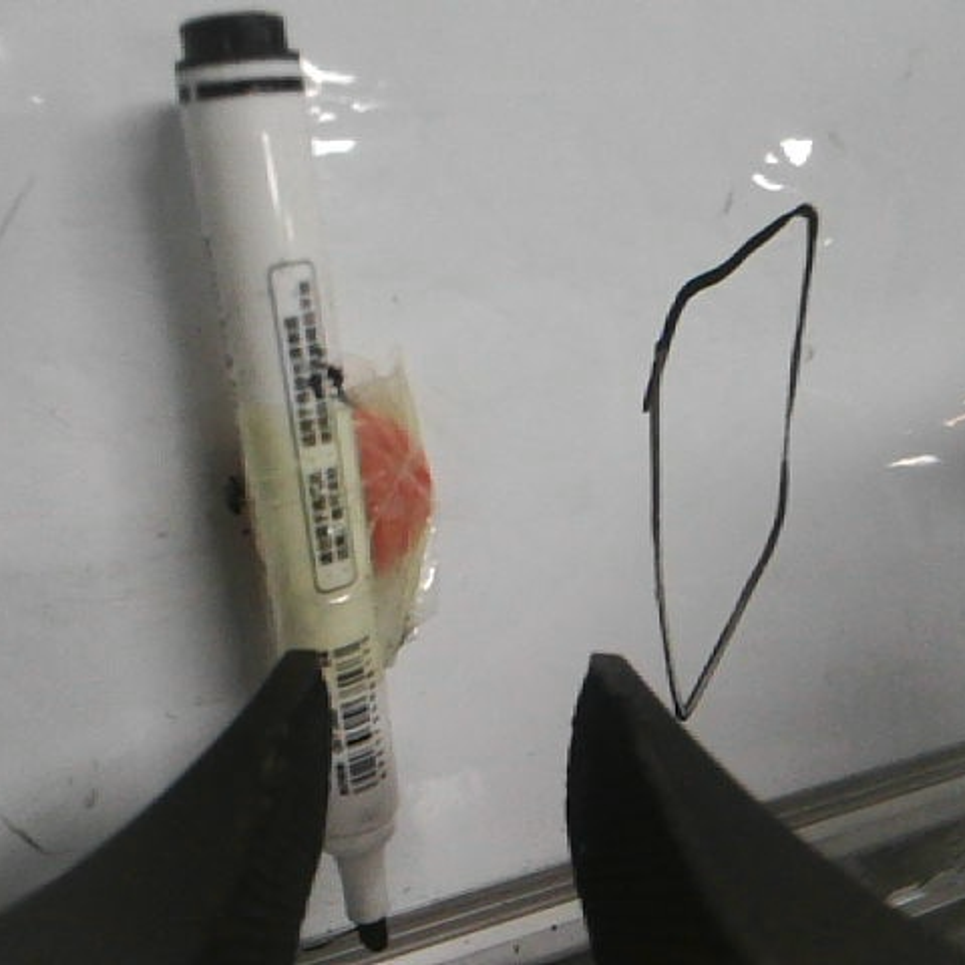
### What's the left-right and up-down distance between where the gripper is pointing and the slim white cylindrical marker pen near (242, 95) (centimetres)? Roughly is fine. Count right and up as positive.
-2, 7

### Quick one: depth of the slim white cylindrical marker pen (centimetres)? Roughly is fine.
12

